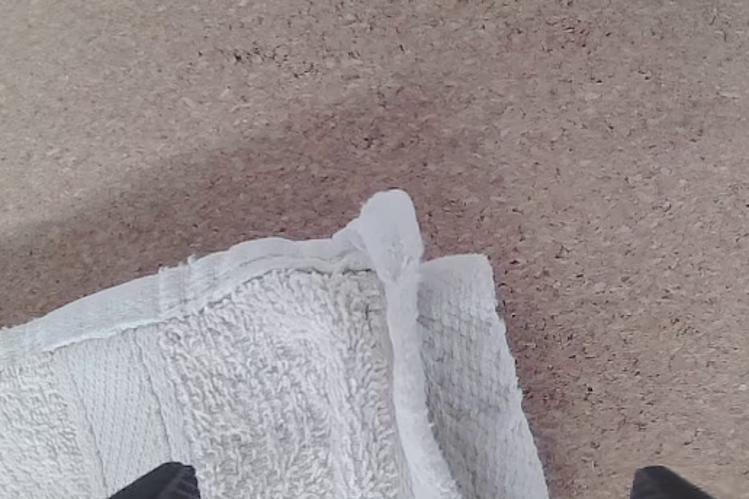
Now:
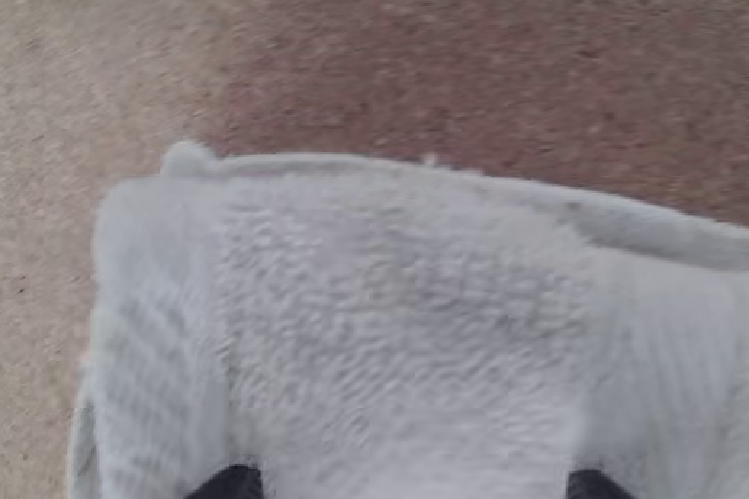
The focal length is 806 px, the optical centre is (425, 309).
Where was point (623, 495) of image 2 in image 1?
on the gripper
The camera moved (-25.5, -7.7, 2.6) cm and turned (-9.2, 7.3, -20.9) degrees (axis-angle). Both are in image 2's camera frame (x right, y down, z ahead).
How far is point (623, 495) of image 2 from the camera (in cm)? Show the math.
Match in image 1: it moves with the camera, so can't triangulate
Estimated depth ≈ 8.3 cm
